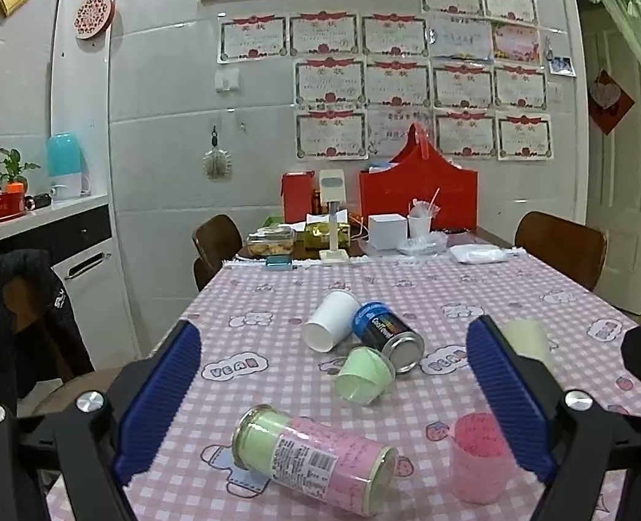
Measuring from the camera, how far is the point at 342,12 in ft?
4.040

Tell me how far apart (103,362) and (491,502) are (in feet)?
5.012

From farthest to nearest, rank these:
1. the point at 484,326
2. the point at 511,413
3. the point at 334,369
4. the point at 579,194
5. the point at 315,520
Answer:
the point at 579,194, the point at 334,369, the point at 315,520, the point at 484,326, the point at 511,413

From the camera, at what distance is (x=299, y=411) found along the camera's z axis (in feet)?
1.370

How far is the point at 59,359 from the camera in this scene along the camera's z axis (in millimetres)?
905

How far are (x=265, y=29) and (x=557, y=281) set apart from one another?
1.320 meters

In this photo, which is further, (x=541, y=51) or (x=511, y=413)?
(x=541, y=51)

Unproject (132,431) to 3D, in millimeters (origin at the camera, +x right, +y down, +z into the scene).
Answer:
(-43, 40, 73)

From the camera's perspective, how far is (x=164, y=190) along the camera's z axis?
145.1 cm

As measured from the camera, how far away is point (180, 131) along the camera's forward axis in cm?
138.0

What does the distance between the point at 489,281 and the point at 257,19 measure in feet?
4.133

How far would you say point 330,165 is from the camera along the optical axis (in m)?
1.409

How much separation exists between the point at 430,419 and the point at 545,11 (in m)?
1.717

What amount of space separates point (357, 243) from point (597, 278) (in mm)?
688

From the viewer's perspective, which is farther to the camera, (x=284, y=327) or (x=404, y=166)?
(x=404, y=166)

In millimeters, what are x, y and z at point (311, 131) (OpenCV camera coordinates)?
(-37, -488, 1373)

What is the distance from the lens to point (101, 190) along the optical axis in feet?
4.683

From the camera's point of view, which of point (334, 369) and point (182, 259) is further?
point (182, 259)

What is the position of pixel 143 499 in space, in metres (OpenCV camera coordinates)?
(-0.163, 0.226, 0.271)

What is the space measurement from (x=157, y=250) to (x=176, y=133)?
503mm

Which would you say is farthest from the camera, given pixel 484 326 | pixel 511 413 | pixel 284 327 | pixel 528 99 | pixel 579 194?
pixel 579 194

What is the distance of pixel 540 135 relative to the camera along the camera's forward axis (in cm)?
134.1

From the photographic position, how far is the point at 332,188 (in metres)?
0.936
